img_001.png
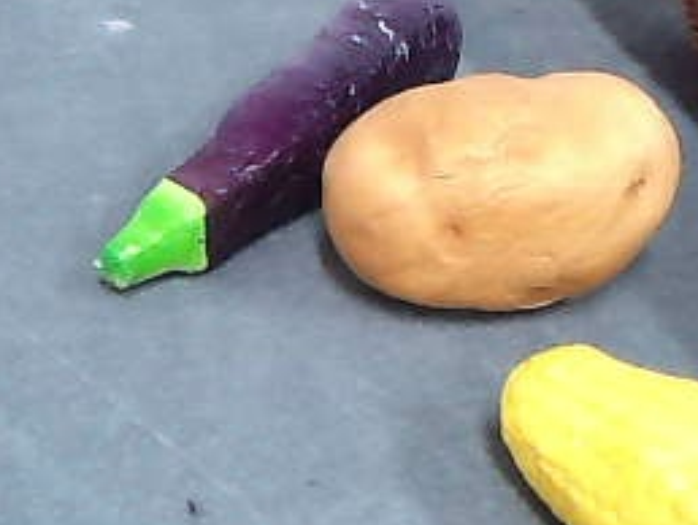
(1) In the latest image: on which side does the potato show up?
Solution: right
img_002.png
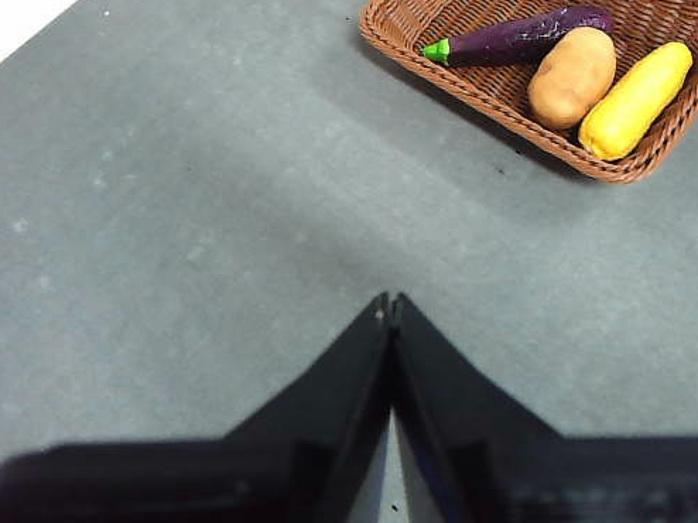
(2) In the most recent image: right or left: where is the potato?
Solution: right
